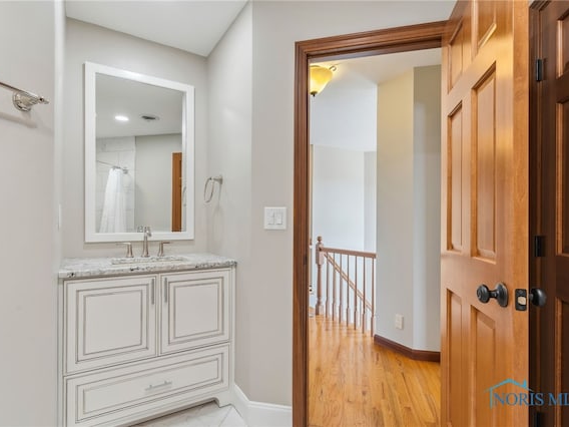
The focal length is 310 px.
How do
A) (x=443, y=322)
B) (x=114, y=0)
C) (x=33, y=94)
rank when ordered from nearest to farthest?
(x=33, y=94)
(x=443, y=322)
(x=114, y=0)

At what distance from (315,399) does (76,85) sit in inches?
102

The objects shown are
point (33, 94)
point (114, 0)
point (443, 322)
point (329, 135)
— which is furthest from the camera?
point (329, 135)

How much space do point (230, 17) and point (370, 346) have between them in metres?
2.92

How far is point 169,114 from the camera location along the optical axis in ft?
7.68

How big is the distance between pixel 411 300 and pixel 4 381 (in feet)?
8.59

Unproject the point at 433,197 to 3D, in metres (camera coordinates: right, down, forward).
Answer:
(1.25, -0.13, 2.63)

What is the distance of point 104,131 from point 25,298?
52.2 inches

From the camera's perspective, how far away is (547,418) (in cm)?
122

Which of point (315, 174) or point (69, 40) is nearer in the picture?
point (69, 40)

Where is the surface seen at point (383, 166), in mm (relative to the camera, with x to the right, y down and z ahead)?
(920, -436, 2914)

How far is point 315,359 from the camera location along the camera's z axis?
263cm

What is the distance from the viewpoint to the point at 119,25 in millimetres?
2051

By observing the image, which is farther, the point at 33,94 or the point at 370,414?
the point at 370,414

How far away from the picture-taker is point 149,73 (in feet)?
7.37

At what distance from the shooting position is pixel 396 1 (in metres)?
1.58

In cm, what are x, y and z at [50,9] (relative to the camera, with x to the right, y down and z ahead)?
(-102, -89, 132)

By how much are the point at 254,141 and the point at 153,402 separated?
1.59m

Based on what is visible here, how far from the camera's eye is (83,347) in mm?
1552

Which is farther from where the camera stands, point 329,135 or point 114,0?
point 329,135

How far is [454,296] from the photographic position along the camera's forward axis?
1.37 meters

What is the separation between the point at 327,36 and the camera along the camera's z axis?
66.3 inches

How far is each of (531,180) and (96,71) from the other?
2.54m
